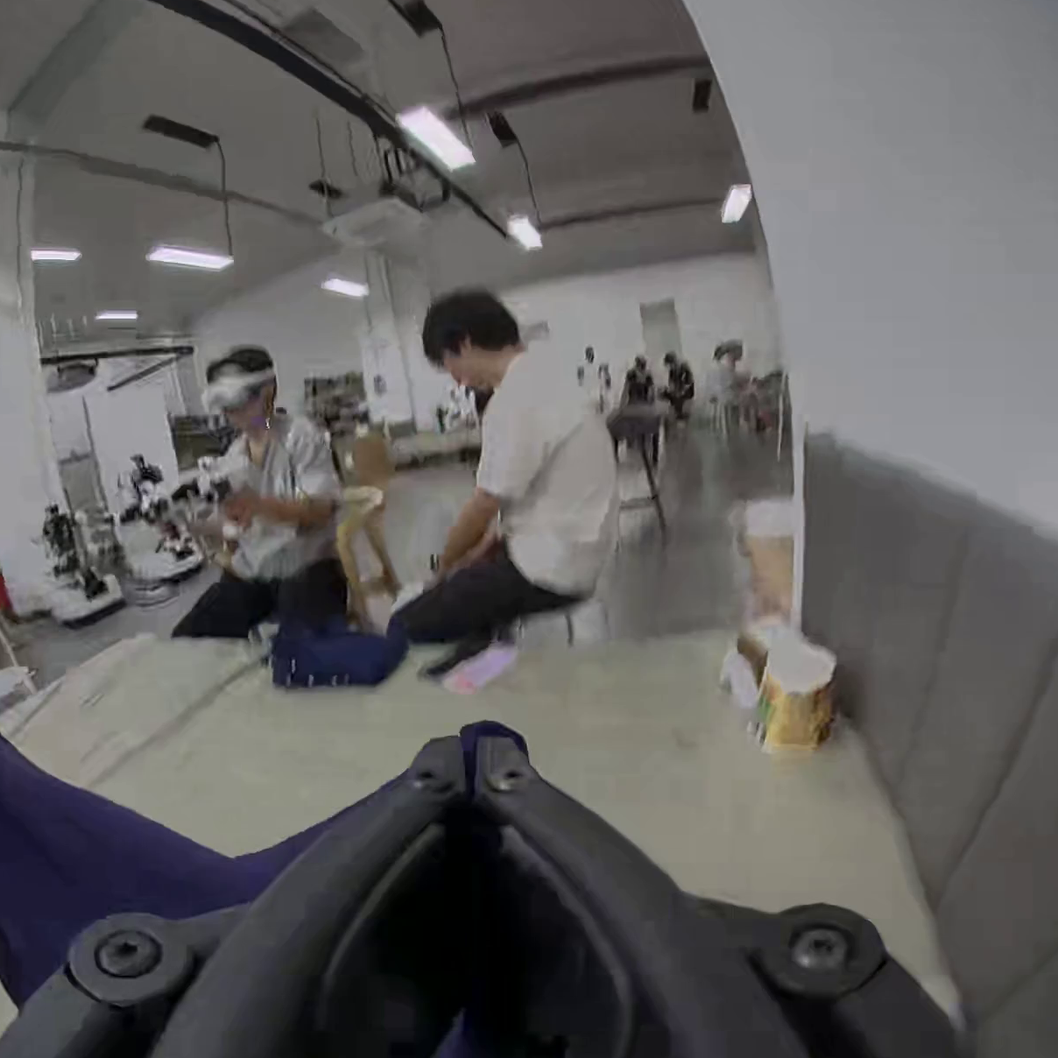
Let me know the depth of the shirt @ (551, 468).
A: 39 cm
B: 65 cm
C: 107 cm
D: 24 cm
Answer:
C
Estimate the physical length of the shirt @ (551, 468) from the picture.
A: 99 cm
B: 52 cm
C: 188 cm
Answer:
B
teleop here, will the shirt @ (551, 468) fit between the pads at 21 cm open?
A: Yes
B: No
Answer:
B
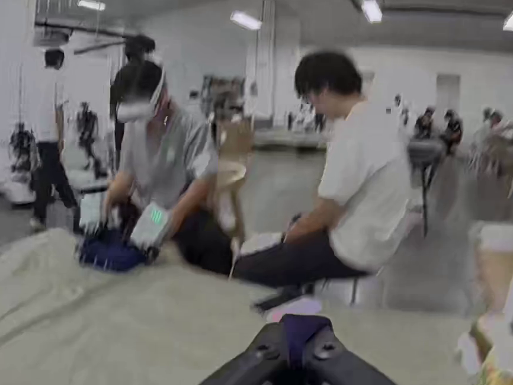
Let me know the depth of the shirt @ (365, 178).
A: 103 cm
B: 47 cm
Answer:
A
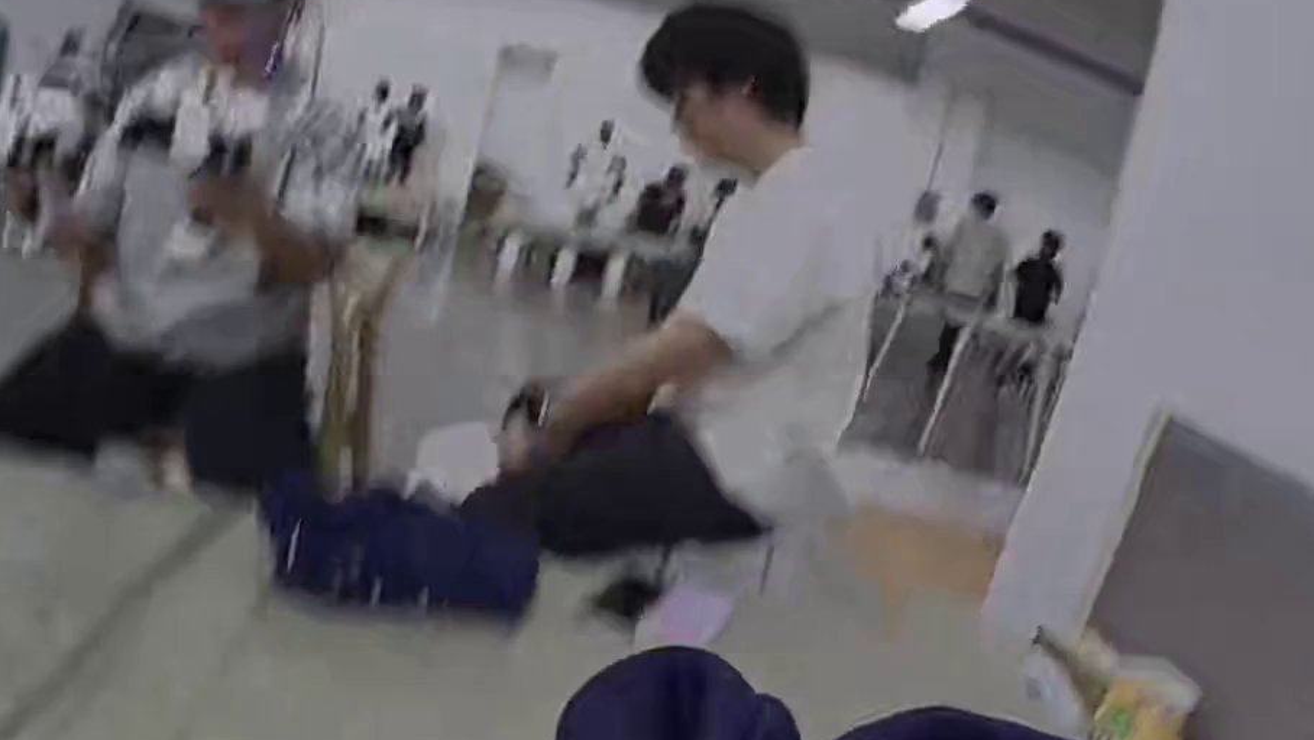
Let me know the depth of the shirt @ (780, 286).
A: 226 cm
B: 108 cm
Answer:
B
